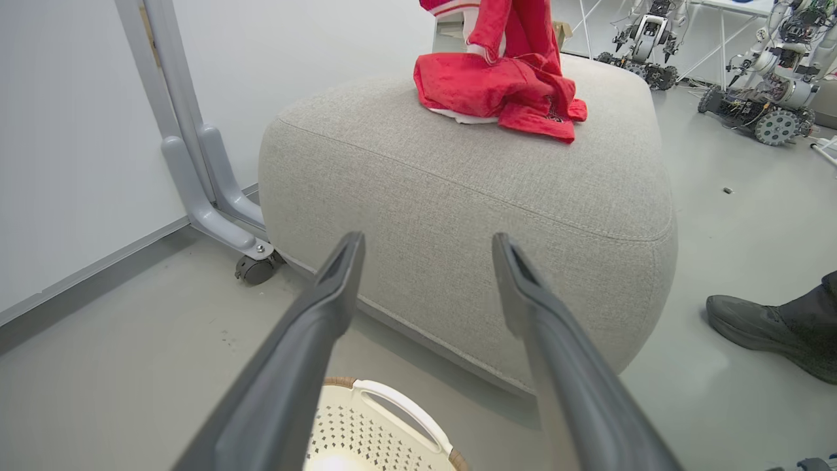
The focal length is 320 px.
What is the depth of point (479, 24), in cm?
34.3
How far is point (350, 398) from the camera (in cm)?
37.3
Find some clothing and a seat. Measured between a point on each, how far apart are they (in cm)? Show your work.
Clothing: pixel (503, 84), depth: about 36.5 cm
Seat: pixel (470, 196), depth: about 34.7 cm
Offset in the image plane: about 13.8 cm
Depth offset = 36.5 - 34.7 = 1.8 cm
Straight-line distance = sqrt(offset in the image plane^2 + depth offset^2) = sqrt(13.8^2 + 1.8^2) = 13.9 cm
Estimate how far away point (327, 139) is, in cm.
41.6
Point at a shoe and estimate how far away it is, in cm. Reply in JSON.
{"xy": [752, 320], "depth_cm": 62.9}
